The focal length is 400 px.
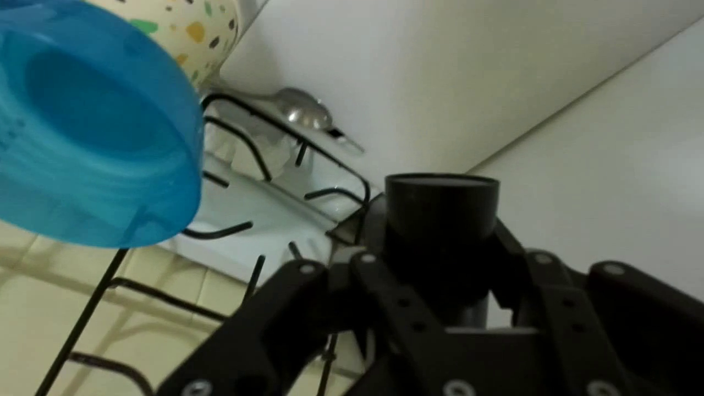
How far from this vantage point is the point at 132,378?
1.170 ft

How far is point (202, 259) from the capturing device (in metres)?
0.462

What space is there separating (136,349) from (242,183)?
21.1 centimetres

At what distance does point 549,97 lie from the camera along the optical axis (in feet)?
1.353

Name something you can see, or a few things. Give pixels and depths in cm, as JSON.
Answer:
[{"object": "black container", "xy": [441, 214], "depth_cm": 13.3}]

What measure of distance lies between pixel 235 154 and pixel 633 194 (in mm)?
419

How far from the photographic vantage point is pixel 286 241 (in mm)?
514

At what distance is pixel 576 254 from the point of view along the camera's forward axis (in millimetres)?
423

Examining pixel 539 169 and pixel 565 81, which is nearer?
pixel 565 81

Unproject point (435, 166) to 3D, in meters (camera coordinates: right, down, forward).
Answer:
(0.095, -0.039, 0.482)

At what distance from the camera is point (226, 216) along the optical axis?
47.5cm

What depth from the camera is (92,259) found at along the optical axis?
1.314ft

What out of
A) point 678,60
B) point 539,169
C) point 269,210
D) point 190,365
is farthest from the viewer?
point 269,210

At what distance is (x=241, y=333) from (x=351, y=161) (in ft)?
1.303

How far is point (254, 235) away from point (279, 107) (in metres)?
0.163

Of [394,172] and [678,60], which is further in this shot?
[394,172]

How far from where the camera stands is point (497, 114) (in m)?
0.429

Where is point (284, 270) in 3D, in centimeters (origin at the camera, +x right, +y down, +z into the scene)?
(-2.1, 2.1, 12.1)
